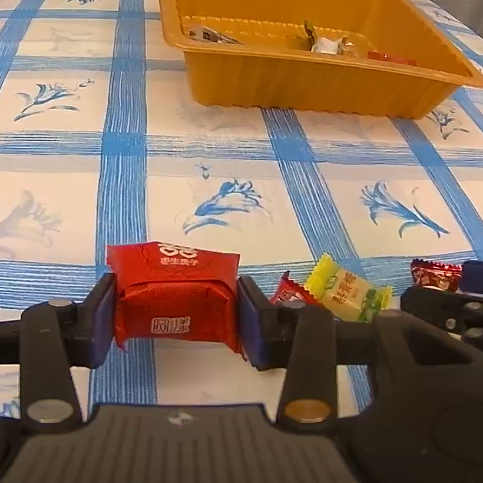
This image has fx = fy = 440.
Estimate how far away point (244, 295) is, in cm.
12.2
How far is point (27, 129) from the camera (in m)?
0.28
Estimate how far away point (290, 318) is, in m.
0.10
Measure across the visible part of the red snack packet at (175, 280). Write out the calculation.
Actual size ≈ 3.1 cm
Opposite edges: (172, 338), (177, 245)
Size in pixels = √((177 - 172)² + (338 - 245)²) = 93 px
